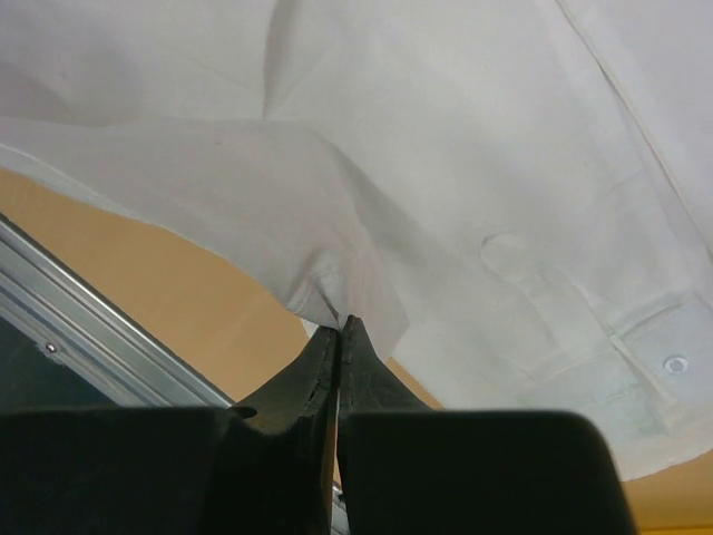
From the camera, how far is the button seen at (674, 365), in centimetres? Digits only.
24.3
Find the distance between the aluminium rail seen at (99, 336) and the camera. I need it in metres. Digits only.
0.350
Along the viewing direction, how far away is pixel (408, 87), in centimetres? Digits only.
20.2
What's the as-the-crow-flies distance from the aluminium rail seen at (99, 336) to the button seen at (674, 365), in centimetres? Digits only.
39.9
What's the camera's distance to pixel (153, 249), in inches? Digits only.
11.7
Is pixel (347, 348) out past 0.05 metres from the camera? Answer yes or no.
yes
